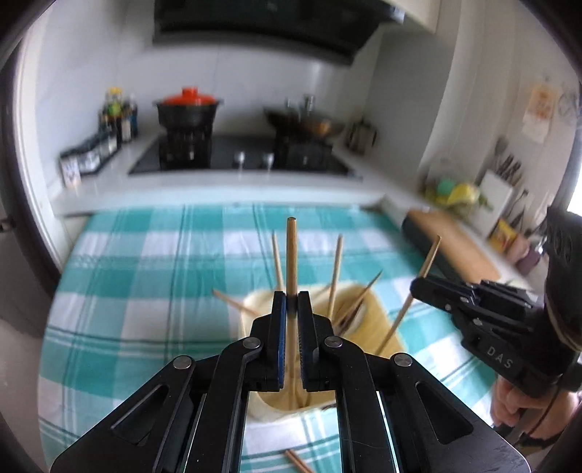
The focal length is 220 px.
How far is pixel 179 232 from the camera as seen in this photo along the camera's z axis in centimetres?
44.7

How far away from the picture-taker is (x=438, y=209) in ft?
2.33

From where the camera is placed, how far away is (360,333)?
0.25 meters

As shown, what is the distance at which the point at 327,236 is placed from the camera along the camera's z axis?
54.1cm

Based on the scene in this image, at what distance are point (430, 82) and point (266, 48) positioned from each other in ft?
2.34

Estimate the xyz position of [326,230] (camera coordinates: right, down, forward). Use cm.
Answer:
(9.3, -2.6, 56.1)

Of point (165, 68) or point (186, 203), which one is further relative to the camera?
point (165, 68)

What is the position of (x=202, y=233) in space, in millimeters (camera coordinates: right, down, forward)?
(-187, -17, 460)

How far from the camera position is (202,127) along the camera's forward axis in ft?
2.13

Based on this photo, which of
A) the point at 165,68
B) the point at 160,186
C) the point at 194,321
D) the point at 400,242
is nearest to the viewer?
the point at 194,321

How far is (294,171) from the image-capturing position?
680 mm

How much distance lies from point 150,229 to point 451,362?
69.7 centimetres

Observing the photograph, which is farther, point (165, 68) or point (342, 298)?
point (165, 68)

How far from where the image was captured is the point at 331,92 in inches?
36.87

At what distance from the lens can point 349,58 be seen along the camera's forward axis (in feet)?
2.48

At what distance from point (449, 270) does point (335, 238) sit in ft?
1.02

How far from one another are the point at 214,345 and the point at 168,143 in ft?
2.13

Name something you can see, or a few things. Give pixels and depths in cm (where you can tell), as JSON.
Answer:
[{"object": "upright wooden chopstick", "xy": [291, 255]}, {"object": "stove", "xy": [240, 156], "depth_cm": 61.5}, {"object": "cream utensil holder", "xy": [378, 317], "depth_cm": 23.7}, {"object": "wok", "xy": [306, 124], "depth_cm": 64.7}, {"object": "red-lidded pot", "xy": [189, 109], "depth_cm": 55.5}, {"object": "teal checked tablecloth", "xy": [146, 262], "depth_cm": 36.6}]
